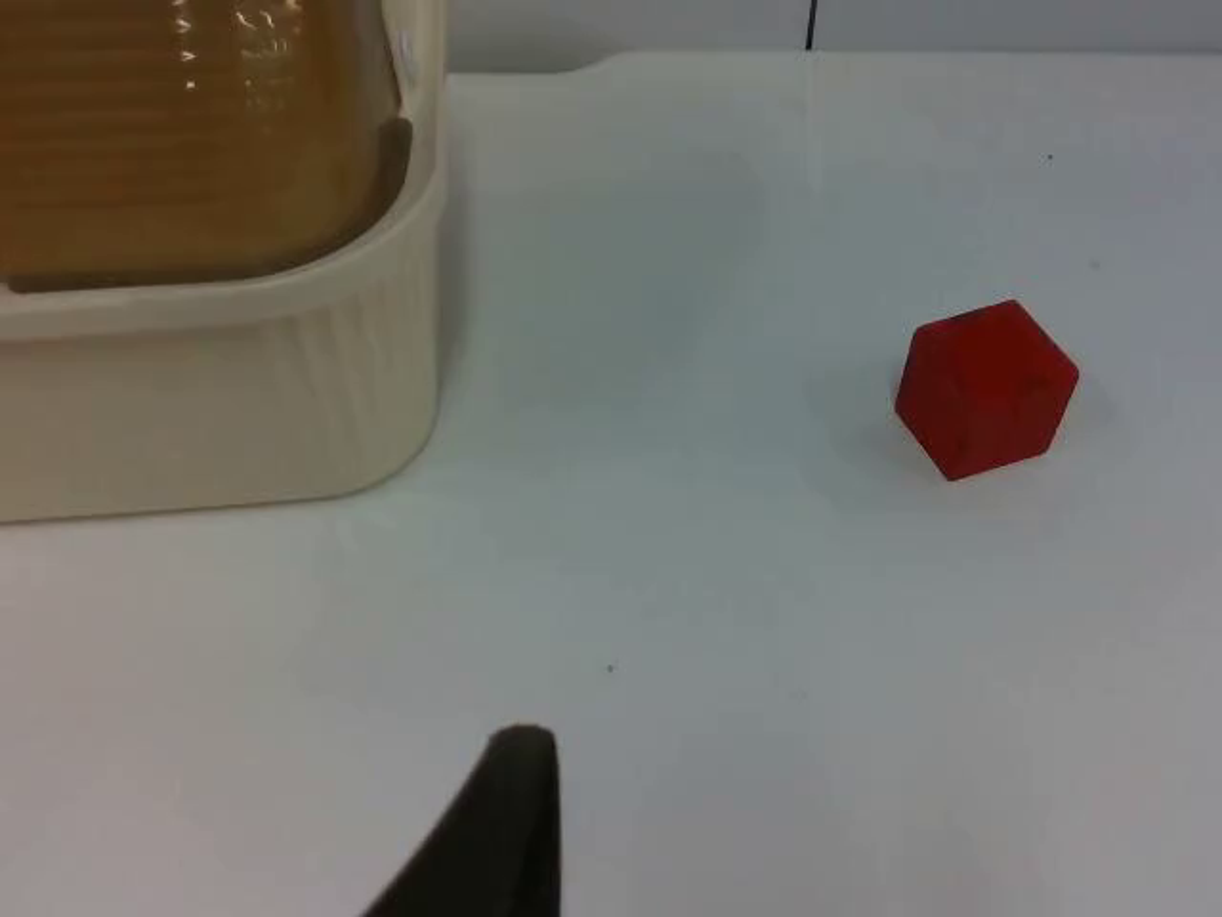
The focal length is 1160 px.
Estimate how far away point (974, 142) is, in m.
0.680
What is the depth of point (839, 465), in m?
0.518
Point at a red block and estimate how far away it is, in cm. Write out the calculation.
Location: (988, 388)
Edges: (898, 415), (1074, 362)
Size in the image = sqrt((1074 - 898)^2 + (415 - 362)^2) = 184 px
True size ≈ 7.8 cm
Distance from the camera = focal length * true size / size in the image = 1160 * 7.8 / 184 = 49.2 cm
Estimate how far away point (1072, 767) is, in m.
0.421
